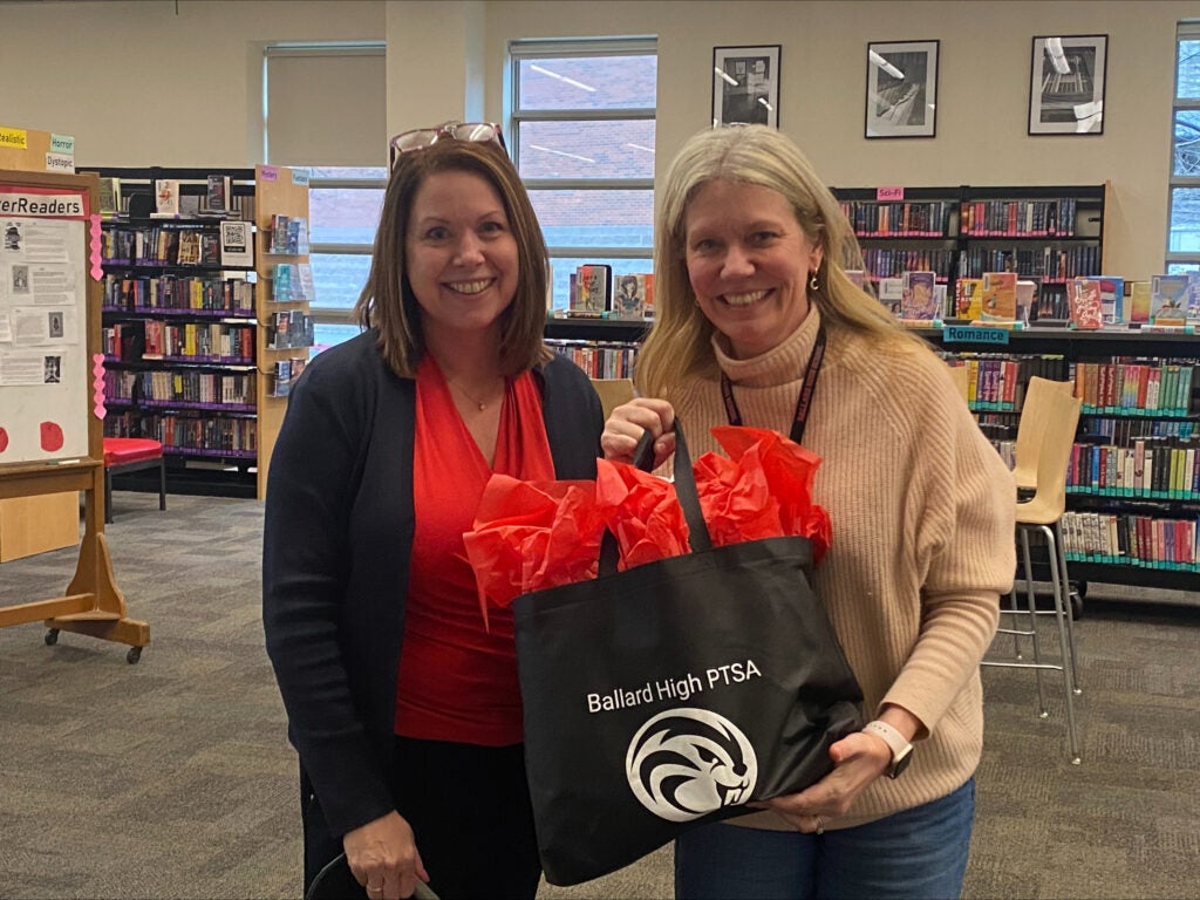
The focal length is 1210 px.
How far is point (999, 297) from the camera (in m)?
5.555
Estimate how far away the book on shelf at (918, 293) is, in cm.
573.4
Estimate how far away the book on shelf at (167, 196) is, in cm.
842.2
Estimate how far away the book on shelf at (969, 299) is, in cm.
580.1
